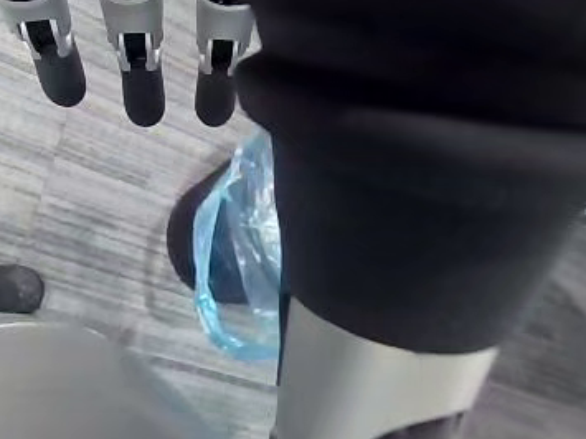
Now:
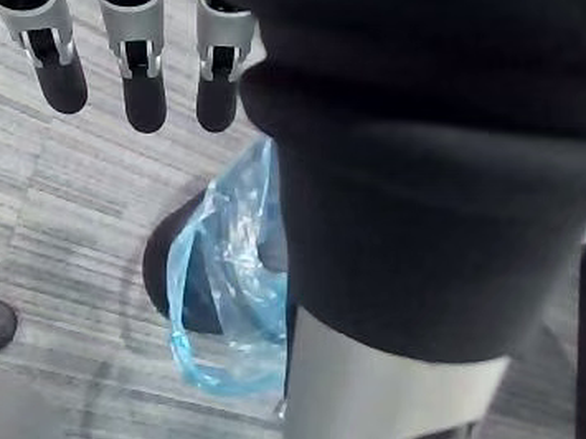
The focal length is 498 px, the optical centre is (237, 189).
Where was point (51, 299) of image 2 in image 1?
[78, 267]
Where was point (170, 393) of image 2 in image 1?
[193, 361]
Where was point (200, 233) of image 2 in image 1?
[226, 200]
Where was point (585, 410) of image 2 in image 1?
out of view
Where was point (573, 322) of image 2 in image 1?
out of view
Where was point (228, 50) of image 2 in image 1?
on the gripper
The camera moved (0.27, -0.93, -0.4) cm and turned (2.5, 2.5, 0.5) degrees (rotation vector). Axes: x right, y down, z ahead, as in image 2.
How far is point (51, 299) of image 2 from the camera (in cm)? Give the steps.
In image 1: (78, 267)
Lens distortion: small
With the camera's turn undone = (78, 267) rotated by (-2.5, -2.5, -0.5) degrees = (53, 292)
Disparity in y = 292 - 299 = -7 px, too small to triangulate
Depth ≈ 54.7 cm
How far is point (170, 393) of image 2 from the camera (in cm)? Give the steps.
In image 1: (193, 361)
Lens distortion: small
With the camera's turn undone = (193, 361) rotated by (-2.5, -2.5, -0.5) degrees = (172, 387)
Disparity in y = 387 - 393 = -6 px, too small to triangulate
Depth ≈ 59.3 cm
